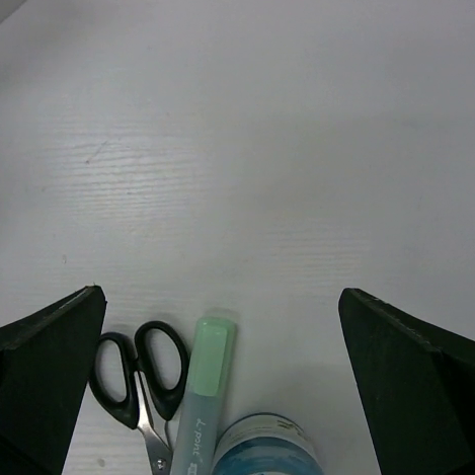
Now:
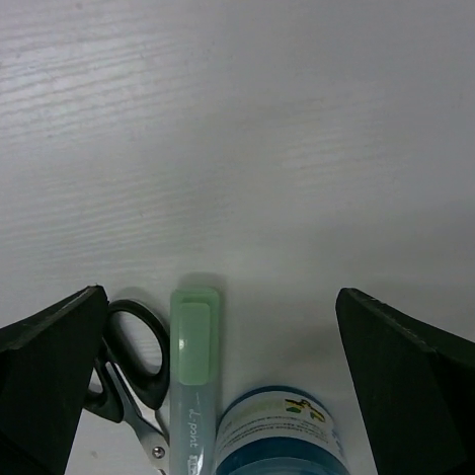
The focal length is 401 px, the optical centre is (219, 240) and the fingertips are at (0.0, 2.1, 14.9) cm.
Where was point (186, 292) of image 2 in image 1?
[209, 319]
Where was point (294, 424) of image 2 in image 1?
[283, 435]
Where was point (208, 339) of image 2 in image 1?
[222, 358]
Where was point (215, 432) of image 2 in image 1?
[214, 448]
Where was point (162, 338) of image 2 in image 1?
[184, 356]
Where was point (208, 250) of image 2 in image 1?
[230, 290]
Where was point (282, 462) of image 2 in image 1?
[269, 463]
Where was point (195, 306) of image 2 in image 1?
[216, 328]
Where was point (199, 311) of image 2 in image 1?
[218, 332]
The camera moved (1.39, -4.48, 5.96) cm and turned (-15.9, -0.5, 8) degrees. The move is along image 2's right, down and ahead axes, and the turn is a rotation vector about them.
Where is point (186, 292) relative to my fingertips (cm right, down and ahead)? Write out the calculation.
Same point in image 1: (209, 319)
Lens distortion: small
Without the rotation = (209, 319) rotated by (15.9, 0.5, -8) degrees = (216, 207)
Shift in y = 207 - 292 = -85 px
Pixels from centre = 207 - 240 = -33 px
Depth = (focal length * move down - pixels from centre * move ahead) / shift = (401 * (-4.48) - (-33) * 5.96) / (-85) = (-1796.48 - (-196.68)) / (-85) = -1599.8 / (-85) = 18.8 cm
Right of the camera = (x - centre x) * depth / focal length = (186 - 219) * 18.8 / 401 = -1.5 cm
Down from the camera = (y - centre y) * depth / focal length = (292 - 240) * 18.8 / 401 = 2.4 cm
From the fingertips = (right, down, depth) - fingertips = (-1.5, 2.4, 18.8) - (0.0, 2.1, 14.9) = (-1.5, 0.3, 3.9) cm
Is that point where the fingertips would close? no
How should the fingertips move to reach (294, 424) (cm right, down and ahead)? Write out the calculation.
Same point in image 1: (283, 435)
Lens distortion: small
Without the rotation = (283, 435) rotated by (15.9, 0.5, -8) degrees = (298, 302)
Shift in y = 302 - 424 = -122 px
Pixels from centre = 302 - 240 = 62 px
Depth = (focal length * move down - pixels from centre * move ahead) / shift = (401 * (-4.48) - 62 * 5.96) / (-122) = (-1796.48 - 369.52) / (-122) = -2166 / (-122) = 17.8 cm
Right of the camera ≈ 3.4 cm
Down from the camera ≈ 8.3 cm
From the fingertips = (right, down, depth) - fingertips = (3.4, 8.3, 17.8) - (0.0, 2.1, 14.9) = (3.4, 6.2, 2.9) cm
Is that point where the fingertips would close? no
